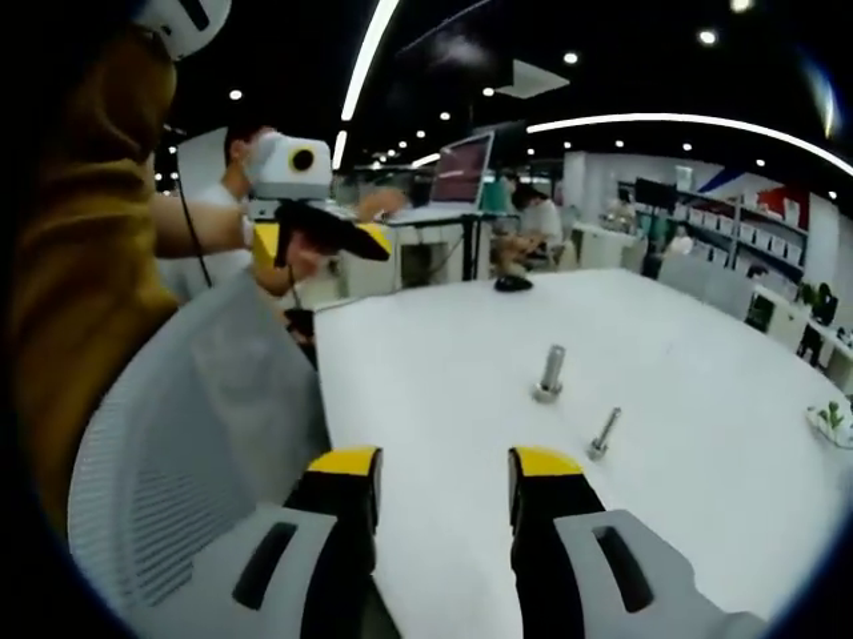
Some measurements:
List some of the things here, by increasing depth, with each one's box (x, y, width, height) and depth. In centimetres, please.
1. metal bolt: [586, 407, 35, 54], 22.3 cm
2. metal bolt: [533, 345, 32, 58], 30.8 cm
3. black computer mouse: [494, 274, 39, 19], 65.8 cm
4. laptop: [387, 130, 107, 96], 82.1 cm
5. black monitor: [634, 178, 43, 34], 210.5 cm
6. gray mesh chair: [556, 234, 22, 38], 257.7 cm
7. gray mesh chair: [622, 237, 26, 36], 260.0 cm

